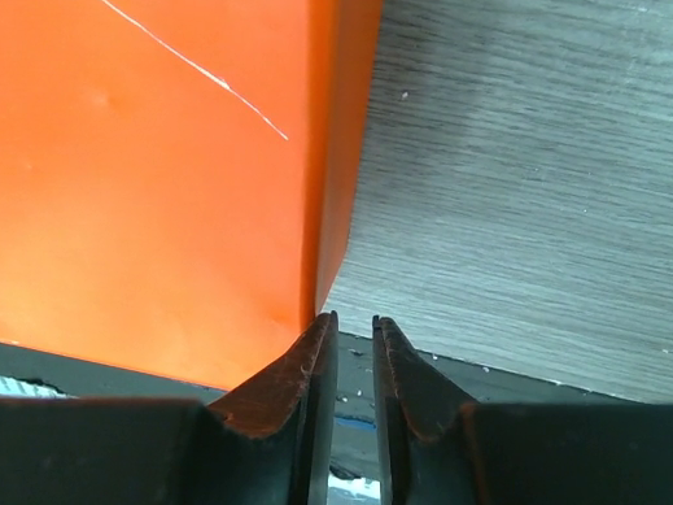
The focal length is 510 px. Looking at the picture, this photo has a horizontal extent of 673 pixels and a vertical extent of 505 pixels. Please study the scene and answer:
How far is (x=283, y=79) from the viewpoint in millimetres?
103

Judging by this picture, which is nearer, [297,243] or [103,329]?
[297,243]

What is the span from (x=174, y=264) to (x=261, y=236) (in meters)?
0.03

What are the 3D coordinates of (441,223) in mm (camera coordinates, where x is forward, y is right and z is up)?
(178, 37, 10)

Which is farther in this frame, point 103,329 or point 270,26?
point 103,329

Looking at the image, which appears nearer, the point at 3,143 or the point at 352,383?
the point at 3,143

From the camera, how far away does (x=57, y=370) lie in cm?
29.5

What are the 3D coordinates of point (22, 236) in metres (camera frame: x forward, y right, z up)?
(0.136, -0.082, 0.004)

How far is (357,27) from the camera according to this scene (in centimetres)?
12.0

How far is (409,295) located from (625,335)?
3.27 inches

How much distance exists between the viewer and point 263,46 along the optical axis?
0.329 feet

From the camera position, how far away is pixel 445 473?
4.5cm

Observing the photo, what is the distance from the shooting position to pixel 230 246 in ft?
0.41

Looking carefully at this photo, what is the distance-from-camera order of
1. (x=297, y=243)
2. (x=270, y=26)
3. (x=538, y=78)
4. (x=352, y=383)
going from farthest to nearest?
(x=352, y=383) → (x=538, y=78) → (x=297, y=243) → (x=270, y=26)

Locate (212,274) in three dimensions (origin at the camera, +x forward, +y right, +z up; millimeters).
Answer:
(132, -32, -6)

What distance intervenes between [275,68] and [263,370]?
60 millimetres

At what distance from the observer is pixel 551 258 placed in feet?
0.57

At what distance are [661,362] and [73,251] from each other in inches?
8.10

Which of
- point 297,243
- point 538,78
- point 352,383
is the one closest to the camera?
point 297,243

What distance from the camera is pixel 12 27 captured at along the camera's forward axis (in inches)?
4.27

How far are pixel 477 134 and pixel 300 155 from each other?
7.0 centimetres

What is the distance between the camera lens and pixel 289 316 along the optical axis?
0.14 meters
